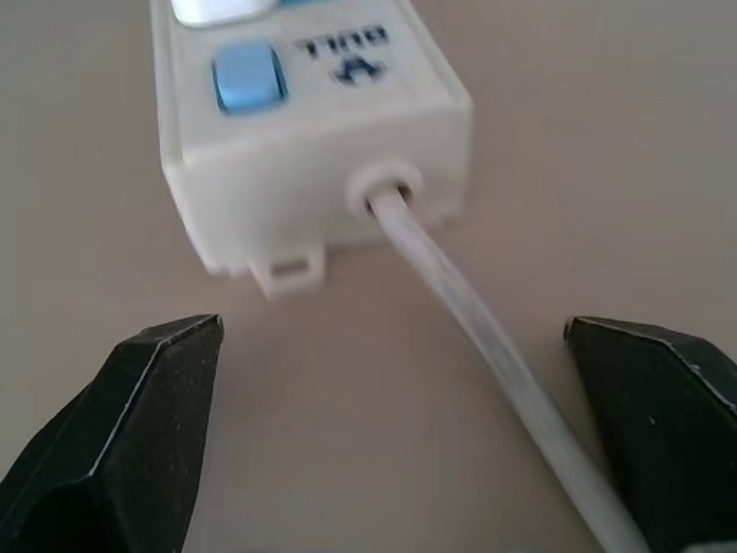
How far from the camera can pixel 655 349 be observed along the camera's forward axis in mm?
76

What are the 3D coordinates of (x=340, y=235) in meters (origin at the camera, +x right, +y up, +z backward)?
(-0.006, 0.008, -0.117)

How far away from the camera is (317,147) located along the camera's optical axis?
0.341 feet

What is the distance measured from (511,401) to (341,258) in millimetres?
48

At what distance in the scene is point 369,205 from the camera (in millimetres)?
114

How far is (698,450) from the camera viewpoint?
6.9cm

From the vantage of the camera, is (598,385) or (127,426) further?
(598,385)

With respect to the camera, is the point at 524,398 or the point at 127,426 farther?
the point at 524,398

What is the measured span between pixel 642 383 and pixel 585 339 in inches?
0.65

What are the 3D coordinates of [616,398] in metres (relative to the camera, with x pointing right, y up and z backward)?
(0.036, -0.018, -0.083)

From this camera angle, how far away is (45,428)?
61 mm

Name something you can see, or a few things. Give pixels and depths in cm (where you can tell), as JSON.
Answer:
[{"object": "thin cable", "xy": [471, 314]}, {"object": "blue switch", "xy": [248, 77], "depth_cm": 10.3}]

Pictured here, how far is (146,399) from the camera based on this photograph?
66 mm

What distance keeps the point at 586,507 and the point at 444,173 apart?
65mm

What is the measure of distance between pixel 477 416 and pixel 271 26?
0.090 m

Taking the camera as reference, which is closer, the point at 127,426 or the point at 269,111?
the point at 127,426

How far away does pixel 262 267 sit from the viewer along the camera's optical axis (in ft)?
0.378

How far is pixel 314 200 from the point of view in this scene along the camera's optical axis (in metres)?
0.110
